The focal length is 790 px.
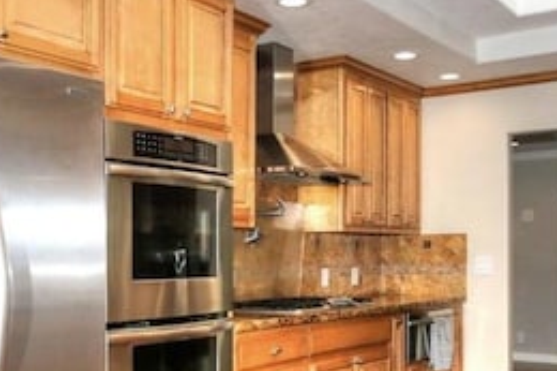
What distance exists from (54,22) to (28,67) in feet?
0.82

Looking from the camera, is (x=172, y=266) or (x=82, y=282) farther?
(x=172, y=266)

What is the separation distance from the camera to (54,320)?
2373mm

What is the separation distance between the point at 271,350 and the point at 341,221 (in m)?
1.58

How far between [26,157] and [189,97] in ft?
3.16

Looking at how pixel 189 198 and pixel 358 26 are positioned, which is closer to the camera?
pixel 189 198

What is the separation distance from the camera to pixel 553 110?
5.45m

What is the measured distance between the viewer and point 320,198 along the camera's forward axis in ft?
16.6

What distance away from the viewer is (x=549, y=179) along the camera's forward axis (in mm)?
9322

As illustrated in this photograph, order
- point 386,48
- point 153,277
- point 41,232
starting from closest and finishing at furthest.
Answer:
point 41,232 → point 153,277 → point 386,48

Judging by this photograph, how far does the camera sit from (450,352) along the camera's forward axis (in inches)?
207

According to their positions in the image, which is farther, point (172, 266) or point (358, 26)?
point (358, 26)

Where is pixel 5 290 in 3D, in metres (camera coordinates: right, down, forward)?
(-0.79, 0.30, 2.18)

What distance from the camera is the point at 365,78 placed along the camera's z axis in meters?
5.21

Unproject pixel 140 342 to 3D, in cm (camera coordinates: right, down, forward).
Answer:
(-49, 55, 272)

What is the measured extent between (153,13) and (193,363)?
1.35m

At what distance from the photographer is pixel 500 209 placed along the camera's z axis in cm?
556

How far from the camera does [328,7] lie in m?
3.90

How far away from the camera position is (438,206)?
19.1ft

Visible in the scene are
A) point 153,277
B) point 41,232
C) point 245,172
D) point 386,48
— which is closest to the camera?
point 41,232

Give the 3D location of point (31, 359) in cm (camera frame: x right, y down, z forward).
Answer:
(-75, 52, 229)

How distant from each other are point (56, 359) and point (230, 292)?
1009mm

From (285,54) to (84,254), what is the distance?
2428 mm
